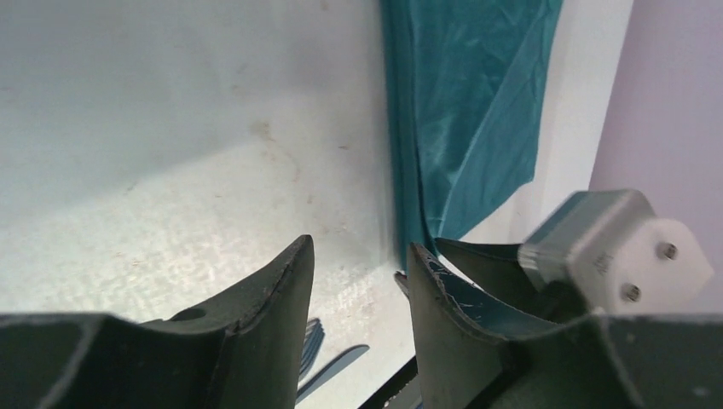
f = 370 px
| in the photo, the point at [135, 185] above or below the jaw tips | above |
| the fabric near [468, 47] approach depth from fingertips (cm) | 18.2 |
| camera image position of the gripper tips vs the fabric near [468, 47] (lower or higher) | lower |
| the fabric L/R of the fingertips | right |
